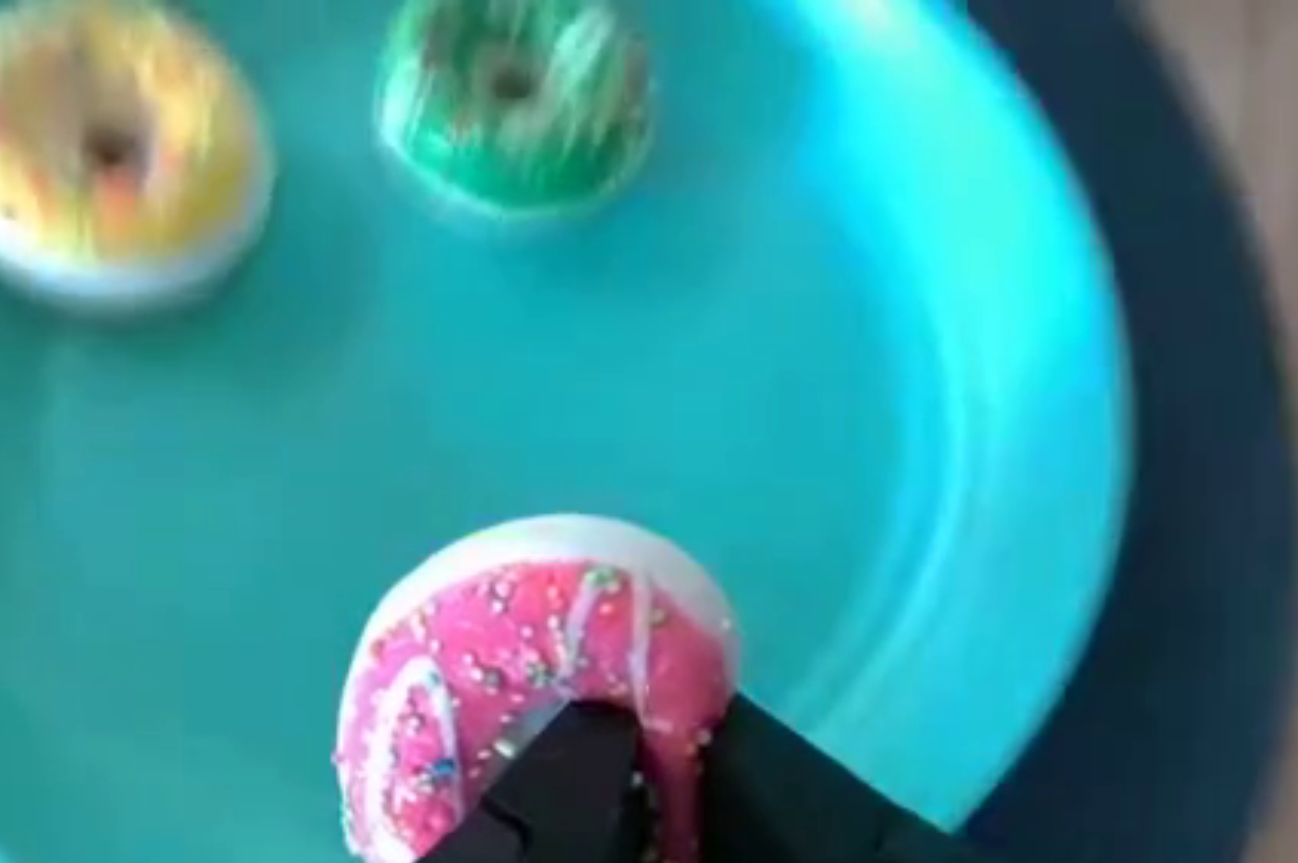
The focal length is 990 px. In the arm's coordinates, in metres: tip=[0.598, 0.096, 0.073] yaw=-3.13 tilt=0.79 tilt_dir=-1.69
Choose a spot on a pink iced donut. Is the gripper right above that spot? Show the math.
Pink iced donut: at (515, 690)
Going straight down, the gripper lands at: (675, 731)
Offset right in the picture ≈ -0.018 m
Offset up in the picture ≈ -0.001 m
Picture right, in the arm's axes = (cos(yaw), sin(yaw)) = (cos(-3.13), sin(-3.13)) = (-1.000, -0.012)
Picture up, in the arm's axes = (-sin(yaw), cos(yaw)) = (0.012, -1.000)
Move = offset right × picture right + offset up × picture up = -0.018 × (-1.000, -0.012) + (-0.001) × (0.012, -1.000) = (0.018, 0.001) m
New position = tip + move = (0.598, 0.096) + (0.018, 0.001) = (0.616, 0.097) m
Distance to move = √(0.018² + 0.001²) = 0.018 m
Lined up (within 0.02 m)? 0.018 < 0.02, so yes
